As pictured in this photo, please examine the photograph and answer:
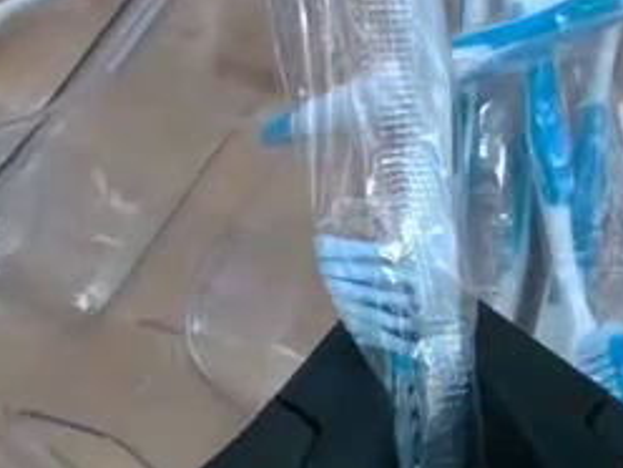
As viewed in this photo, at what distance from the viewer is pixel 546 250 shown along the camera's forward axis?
0.687 ft

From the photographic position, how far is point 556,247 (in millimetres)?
205

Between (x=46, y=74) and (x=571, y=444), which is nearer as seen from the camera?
(x=571, y=444)

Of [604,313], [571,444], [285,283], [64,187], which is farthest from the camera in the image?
[64,187]

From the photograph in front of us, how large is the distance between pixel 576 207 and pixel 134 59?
168 mm

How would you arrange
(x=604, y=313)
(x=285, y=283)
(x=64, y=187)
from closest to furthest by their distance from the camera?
(x=604, y=313)
(x=285, y=283)
(x=64, y=187)

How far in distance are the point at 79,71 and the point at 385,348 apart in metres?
0.247

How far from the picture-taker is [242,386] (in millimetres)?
244

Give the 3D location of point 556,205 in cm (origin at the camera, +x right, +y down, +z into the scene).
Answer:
(6.4, -0.8, 20.8)

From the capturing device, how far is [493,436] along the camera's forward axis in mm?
76

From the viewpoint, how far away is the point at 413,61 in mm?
90

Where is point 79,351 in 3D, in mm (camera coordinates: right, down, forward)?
(-75, 38, 270)

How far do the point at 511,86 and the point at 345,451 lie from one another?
0.176m

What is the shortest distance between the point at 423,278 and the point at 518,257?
0.449ft

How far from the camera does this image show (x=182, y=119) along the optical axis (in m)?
0.282

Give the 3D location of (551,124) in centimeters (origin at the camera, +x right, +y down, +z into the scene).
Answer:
(6.5, -2.9, 21.4)

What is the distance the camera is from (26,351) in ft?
0.911

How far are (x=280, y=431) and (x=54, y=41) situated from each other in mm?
274

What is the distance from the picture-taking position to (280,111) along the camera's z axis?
0.269 metres

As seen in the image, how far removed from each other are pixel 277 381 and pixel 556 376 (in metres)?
0.168

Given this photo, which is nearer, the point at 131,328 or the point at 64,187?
the point at 131,328

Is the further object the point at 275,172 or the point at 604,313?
the point at 275,172

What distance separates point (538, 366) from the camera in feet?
0.264
